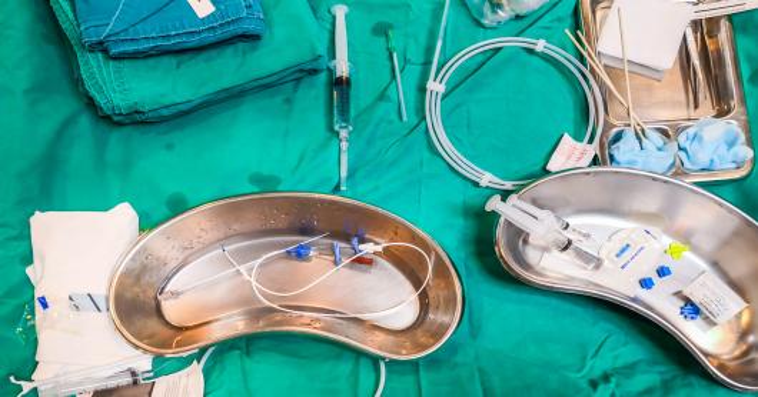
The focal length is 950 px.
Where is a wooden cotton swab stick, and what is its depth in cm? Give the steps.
Position in the image: (627, 76)
Opposite edges: (618, 7), (640, 137)
Apparent size = √((640 − 618)² + (137 − 7)²) = 132 px
True size ≈ 11.0 cm
Distance = focal length × true size / apparent size = 950 × 11.0 / 132 = 79.2 cm
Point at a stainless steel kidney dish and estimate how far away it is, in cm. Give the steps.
Position in the image: (265, 236)
Opposite edges: (113, 276), (459, 284)
Apparent size = √((459 − 113)² + (284 − 276)²) = 346 px
True size ≈ 26.9 cm
Distance = focal length × true size / apparent size = 950 × 26.9 / 346 = 73.9 cm
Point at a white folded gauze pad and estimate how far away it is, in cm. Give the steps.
Position in the image: (77, 272)
Opposite edges: (70, 370), (83, 212)
Apparent size = √((83 − 70)² + (370 − 212)²) = 159 px
True size ≈ 12.1 cm
Distance = focal length × true size / apparent size = 950 × 12.1 / 159 = 72.3 cm
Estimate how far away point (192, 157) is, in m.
0.77
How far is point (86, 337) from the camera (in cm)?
70.5
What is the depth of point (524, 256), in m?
0.75
